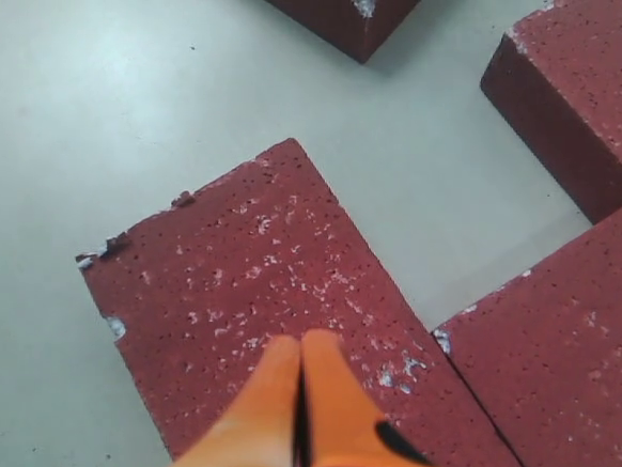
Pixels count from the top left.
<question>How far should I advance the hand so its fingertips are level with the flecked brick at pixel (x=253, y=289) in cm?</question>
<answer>11.2 cm</answer>
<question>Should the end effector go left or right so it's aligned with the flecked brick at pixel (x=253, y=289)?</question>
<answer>left</answer>
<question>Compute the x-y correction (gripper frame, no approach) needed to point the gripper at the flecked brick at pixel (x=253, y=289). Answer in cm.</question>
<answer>left by 2.2 cm / down by 3.4 cm</answer>
